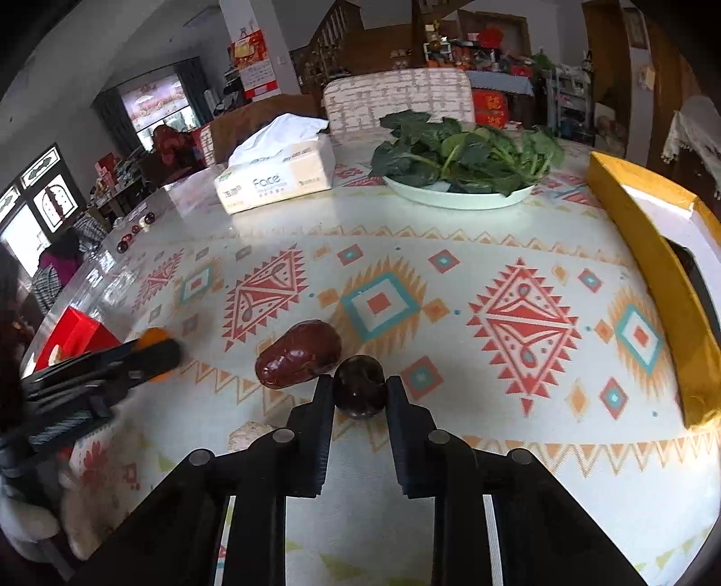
Question: how wide would u say the red date is
Use a full sentence.
Answer: The physical width of the red date comes out to 2.7 cm.

Question: Of the two, the tissue box and the small dark round fruit, which is closest to the camera? Use a full sentence.
Answer: Comparing the tissue box and the small dark round fruit, the smaller distance from the camera belongs to the small dark round fruit.

Question: Range to the red date? Use a full sentence.
Answer: The red date appears at a camera distance of 13.0 cm.

